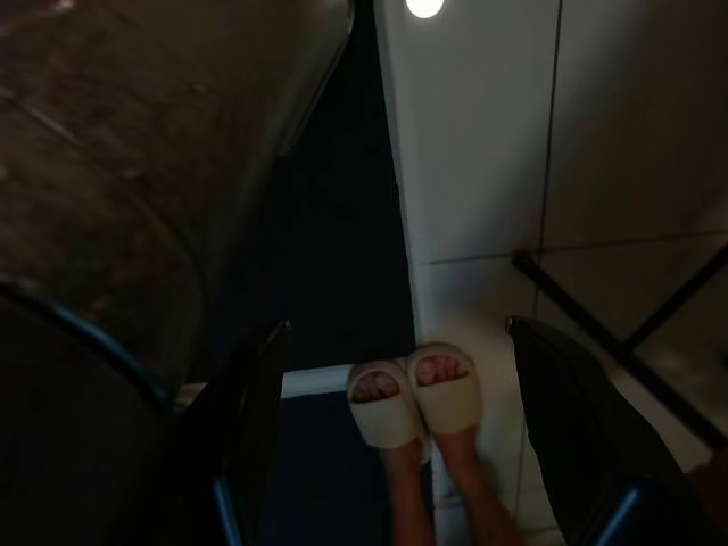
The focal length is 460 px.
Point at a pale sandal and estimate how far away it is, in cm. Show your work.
Location: (451, 404)
Endpoints: (430, 345), (462, 429)
Span in pixels = √((462 − 430)² + (429 − 345)²) = 90 px
Real span ≈ 13.3 cm
Depth = focal length × real span ÷ span in pixels = 460 × 13.3 ÷ 90 = 68.0 cm
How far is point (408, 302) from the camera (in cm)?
64.2
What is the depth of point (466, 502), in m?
0.659
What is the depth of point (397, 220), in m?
0.579
